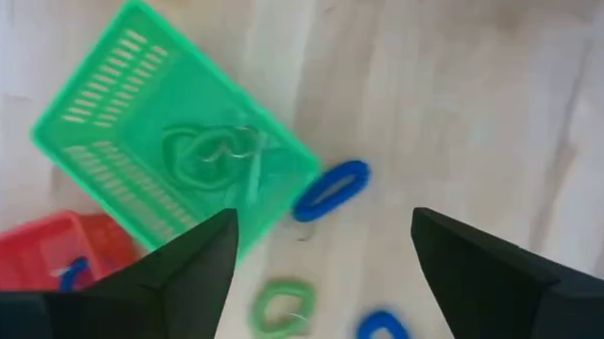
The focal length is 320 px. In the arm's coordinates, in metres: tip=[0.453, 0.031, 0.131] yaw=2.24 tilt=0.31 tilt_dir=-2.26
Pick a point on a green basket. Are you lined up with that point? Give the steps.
Green basket: at (177, 153)
Where the gripper would land: (318, 181)
Gap right in the picture ~ -0.110 m
Gap up in the picture ~ 0.021 m
Picture right, in the arm's axes = (cos(yaw), sin(yaw)) = (cos(2.24), sin(2.24)) = (-0.620, 0.784)
Picture up, in the arm's axes = (-sin(yaw), cos(yaw)) = (-0.784, -0.620)
Move = gap right * picture right + gap up * picture up = -0.110 * (-0.620, 0.784) + 0.021 * (-0.784, -0.620) = (0.052, -0.099) m
Target = tip + move = (0.453, 0.031) + (0.052, -0.099) = (0.505, -0.068) m
Length of the move = sqrt(0.052**2 + (-0.099)**2) = 0.112 m
Lined up (within 0.02 m)? 0.112 >= 0.02, so no
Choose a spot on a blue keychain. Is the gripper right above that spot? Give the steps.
Blue keychain: at (310, 210)
Where the gripper would land: (318, 181)
Gap right in the picture ~ -0.006 m
Gap up in the picture ~ -0.022 m
Picture right, in the arm's axes = (cos(yaw), sin(yaw)) = (cos(2.24), sin(2.24)) = (-0.620, 0.784)
Picture up, in the arm's axes = (-sin(yaw), cos(yaw)) = (-0.784, -0.620)
Move = gap right * picture right + gap up * picture up = -0.006 * (-0.620, 0.784) + (-0.022) * (-0.784, -0.620) = (0.021, 0.009) m
Target = tip + move = (0.453, 0.031) + (0.021, 0.009) = (0.474, 0.040) m
Length of the move = sqrt(0.021**2 + 0.009**2) = 0.023 m
Lined up (within 0.02 m)? 0.023 >= 0.02, so no
